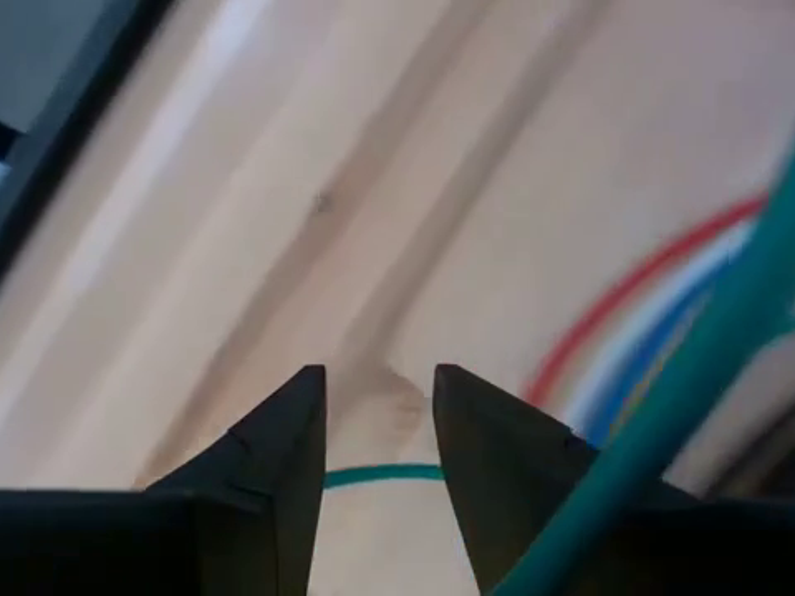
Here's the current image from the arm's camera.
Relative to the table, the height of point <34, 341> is 0.0 centimeters.
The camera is 19.6 centimeters above the table.
